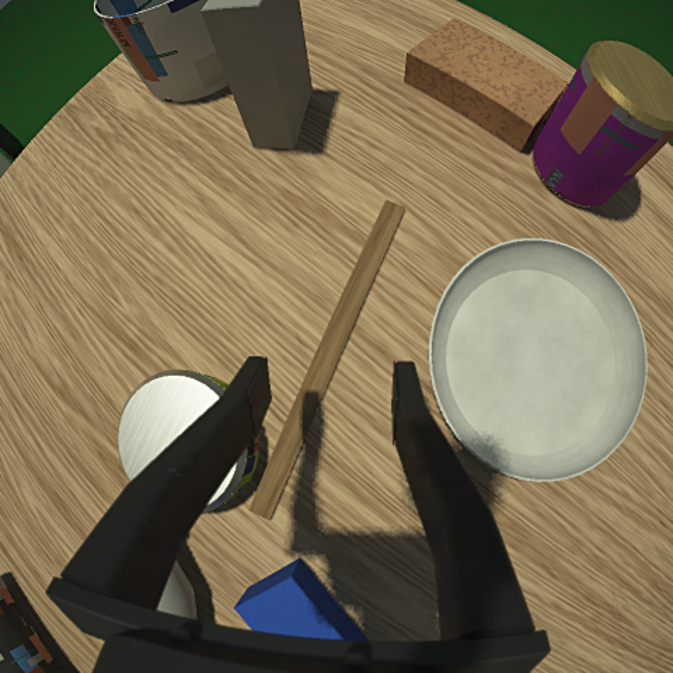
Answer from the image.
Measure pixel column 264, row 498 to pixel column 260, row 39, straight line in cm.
26.2
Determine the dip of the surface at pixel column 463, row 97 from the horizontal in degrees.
90
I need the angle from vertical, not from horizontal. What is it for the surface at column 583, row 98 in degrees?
0
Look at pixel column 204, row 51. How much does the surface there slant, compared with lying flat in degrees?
87
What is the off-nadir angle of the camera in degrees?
11
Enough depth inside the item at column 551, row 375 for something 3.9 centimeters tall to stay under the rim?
no
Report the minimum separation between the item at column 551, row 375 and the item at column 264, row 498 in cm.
4.6
